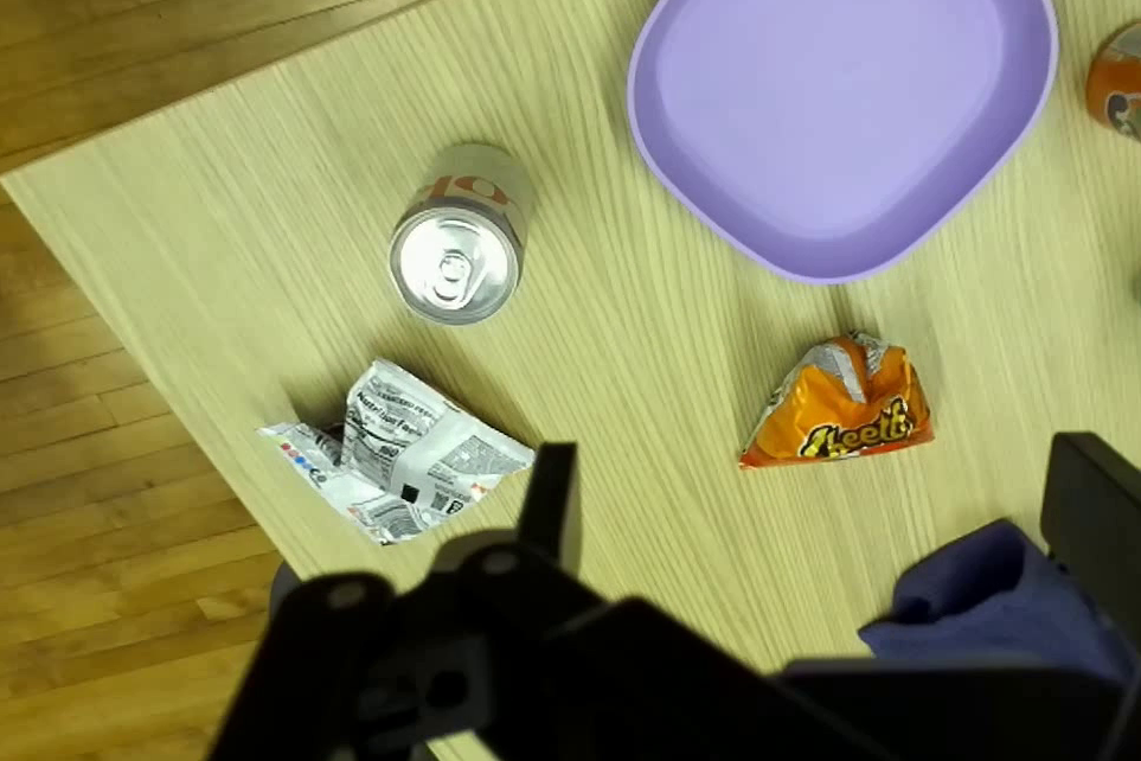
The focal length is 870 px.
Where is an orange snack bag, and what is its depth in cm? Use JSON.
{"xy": [844, 401], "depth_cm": 45.2}
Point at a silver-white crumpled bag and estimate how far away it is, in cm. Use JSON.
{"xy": [406, 455], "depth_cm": 50.0}
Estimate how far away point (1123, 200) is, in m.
0.473
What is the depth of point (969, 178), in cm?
45.7
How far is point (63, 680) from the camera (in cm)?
165.8
